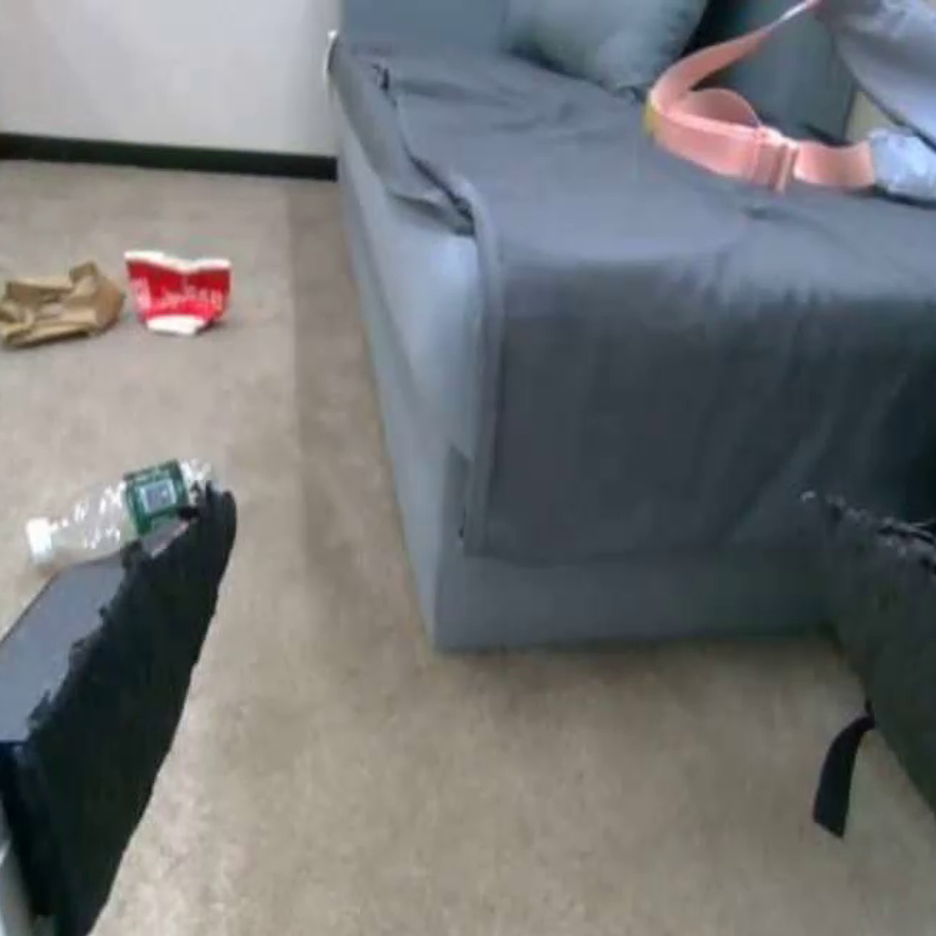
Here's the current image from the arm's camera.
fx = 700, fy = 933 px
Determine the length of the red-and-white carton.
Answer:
~15.5 centimetres
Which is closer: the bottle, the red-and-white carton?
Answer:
The bottle
